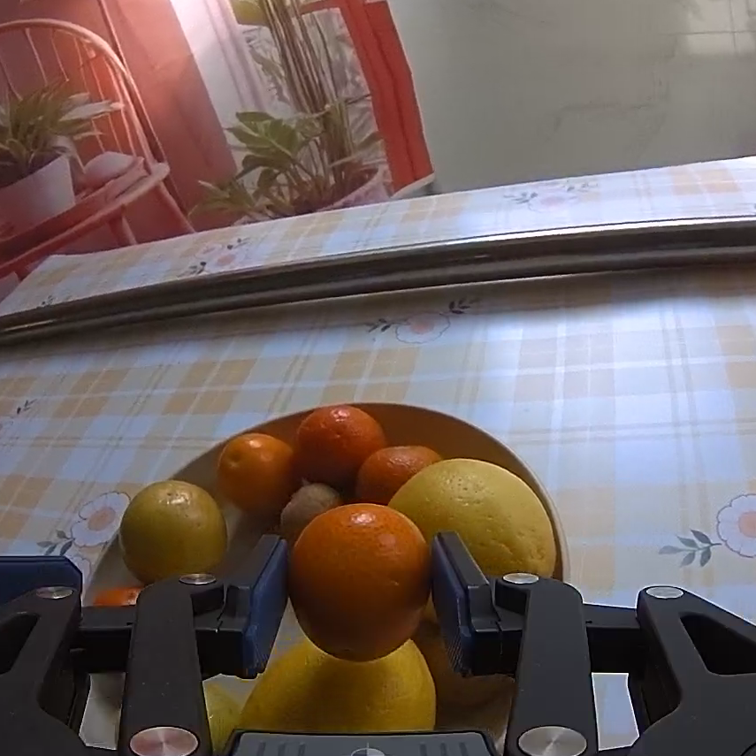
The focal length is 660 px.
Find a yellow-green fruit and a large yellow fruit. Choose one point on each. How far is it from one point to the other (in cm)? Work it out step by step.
Yellow-green fruit: at (171, 529), depth ≈ 25.0 cm
Large yellow fruit: at (480, 501), depth ≈ 20.1 cm
Offset across the image ≈ 11.3 cm
Depth offset = 25.0 - 20.1 = 4.9 cm
Distance = √(offset across the image² + depth offset²) = √(11.3² + 4.9²) = 12.3 cm
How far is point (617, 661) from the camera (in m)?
0.085
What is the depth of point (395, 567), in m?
0.125
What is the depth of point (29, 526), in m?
0.341
